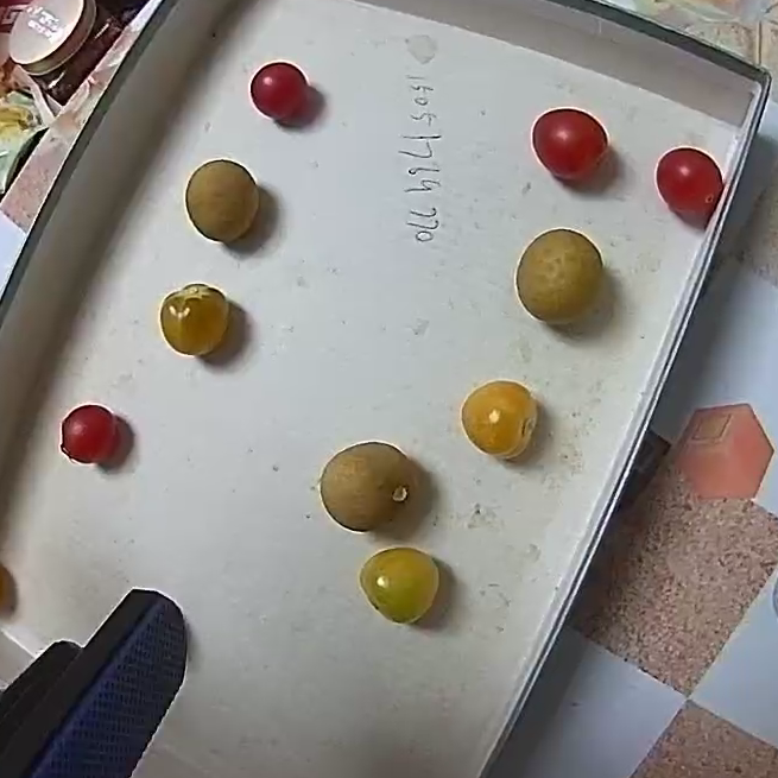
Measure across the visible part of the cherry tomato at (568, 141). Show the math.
True size ≈ 2.4 cm
Opposite edges: (539, 116), (597, 166)
Size in pixels = sqrt((597 - 539)^2 + (166 - 116)^2) = 77 px
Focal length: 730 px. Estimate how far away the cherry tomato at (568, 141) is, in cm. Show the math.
Depth = focal length * true size / size in pixels = 730 * 2.4 / 77 = 22.8 cm
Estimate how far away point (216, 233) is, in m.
0.223
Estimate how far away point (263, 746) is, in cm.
21.5
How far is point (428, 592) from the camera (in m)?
0.203
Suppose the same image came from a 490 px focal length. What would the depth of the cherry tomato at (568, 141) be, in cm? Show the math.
Depth = focal length * true size / size in pixels = 490 * 2.4 / 77 = 15.3 cm
